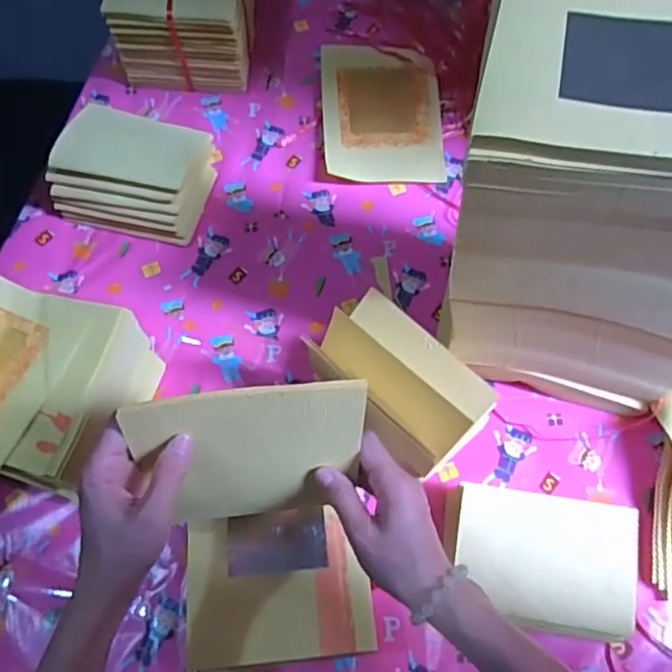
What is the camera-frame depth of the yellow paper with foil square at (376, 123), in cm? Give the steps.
Edge pixels: (387, 48), (387, 184)
Actual size parallel to the image plane ≈ 18.7 cm
Size in pixels = 184 - 48 = 136 px
Focal length ≈ 610 px
Depth = focal length * actual size / size in pixels = 610 * 18.7 / 136 = 83.9 cm
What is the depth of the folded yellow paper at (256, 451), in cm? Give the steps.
Edge pixels: (123, 437), (366, 404)
Actual size parallel to the image plane ≈ 18.0 cm
Size in pixels = sqrt((366 - 123)^2 + (437 - 404)^2) = 245 px
Depth = focal length * actual size / size in pixels = 610 * 18.0 / 245 = 44.8 cm
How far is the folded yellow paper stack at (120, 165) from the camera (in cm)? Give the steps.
Edge pixels: (49, 152), (210, 195)
Actual size parallel to the image plane ≈ 20.7 cm
Size in pixels = sqrt((210 - 49)^2 + (195 - 152)^2) = 167 px
Depth = focal length * actual size / size in pixels = 610 * 20.7 / 167 = 75.6 cm
